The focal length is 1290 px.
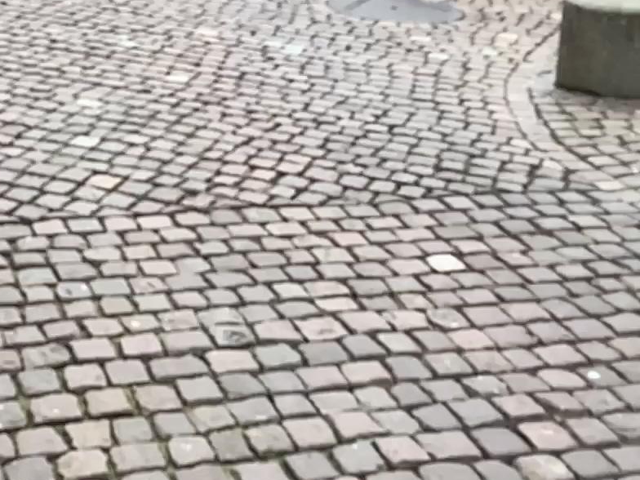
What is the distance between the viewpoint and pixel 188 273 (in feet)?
11.2

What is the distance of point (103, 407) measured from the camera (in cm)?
275

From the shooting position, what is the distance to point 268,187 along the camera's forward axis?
411cm

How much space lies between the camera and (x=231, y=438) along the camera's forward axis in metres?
2.68

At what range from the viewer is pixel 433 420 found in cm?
282

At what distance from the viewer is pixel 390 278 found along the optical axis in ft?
11.5

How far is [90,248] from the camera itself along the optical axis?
353 cm
